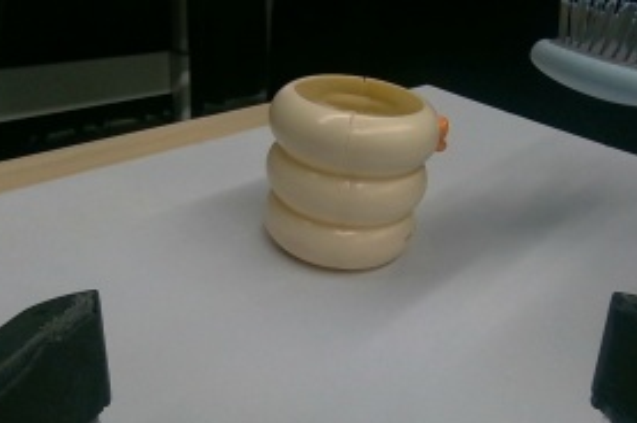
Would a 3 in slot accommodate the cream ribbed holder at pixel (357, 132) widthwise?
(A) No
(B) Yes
A

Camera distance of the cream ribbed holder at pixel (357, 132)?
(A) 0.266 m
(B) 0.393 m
A

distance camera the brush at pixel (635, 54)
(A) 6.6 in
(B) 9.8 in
B

